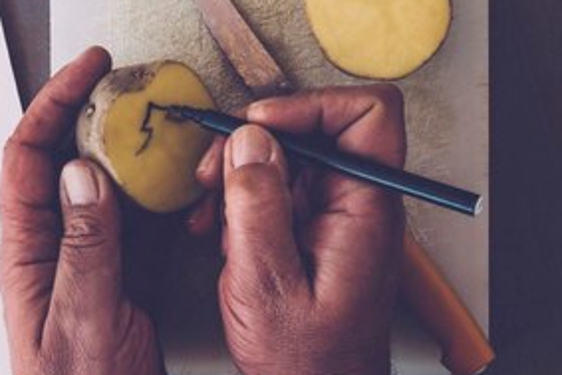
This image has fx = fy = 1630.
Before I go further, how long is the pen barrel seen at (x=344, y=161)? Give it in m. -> About 0.124 meters
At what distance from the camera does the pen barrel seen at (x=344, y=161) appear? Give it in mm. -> About 628 millimeters
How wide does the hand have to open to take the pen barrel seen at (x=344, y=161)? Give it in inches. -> About 0.3 inches
